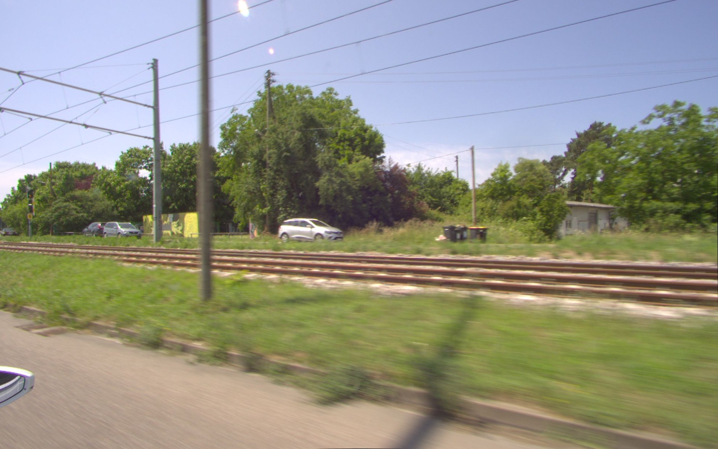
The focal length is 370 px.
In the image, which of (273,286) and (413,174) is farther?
(413,174)

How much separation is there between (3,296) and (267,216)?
19.0 m

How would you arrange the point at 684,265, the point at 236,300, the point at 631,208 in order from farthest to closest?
the point at 631,208 → the point at 684,265 → the point at 236,300

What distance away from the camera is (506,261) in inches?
423

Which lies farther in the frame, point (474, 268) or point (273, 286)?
point (474, 268)

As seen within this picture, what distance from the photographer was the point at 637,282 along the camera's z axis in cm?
632

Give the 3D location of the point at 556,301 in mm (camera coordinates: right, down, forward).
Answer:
(2583, 879, 4821)

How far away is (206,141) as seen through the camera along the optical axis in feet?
18.6

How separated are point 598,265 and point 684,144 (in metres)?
19.9

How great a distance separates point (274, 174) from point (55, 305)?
2002 centimetres

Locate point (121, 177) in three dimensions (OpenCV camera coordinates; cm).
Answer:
(-3805, -821, 5877)

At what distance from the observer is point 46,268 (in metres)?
9.70

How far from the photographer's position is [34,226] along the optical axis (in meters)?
59.0

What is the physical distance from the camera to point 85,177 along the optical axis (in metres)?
67.5

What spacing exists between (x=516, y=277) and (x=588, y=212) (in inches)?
1824

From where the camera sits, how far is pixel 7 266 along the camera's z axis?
34.0 ft

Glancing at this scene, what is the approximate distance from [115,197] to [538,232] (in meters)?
59.7

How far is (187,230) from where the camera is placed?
1769 inches

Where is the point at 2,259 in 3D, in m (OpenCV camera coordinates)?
(-11.20, 0.84, 11.52)

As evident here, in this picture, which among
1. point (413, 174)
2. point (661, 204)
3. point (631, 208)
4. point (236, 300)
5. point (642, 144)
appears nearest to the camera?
point (236, 300)

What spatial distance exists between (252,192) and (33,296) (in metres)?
20.9

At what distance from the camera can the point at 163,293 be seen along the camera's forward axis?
6.80 m
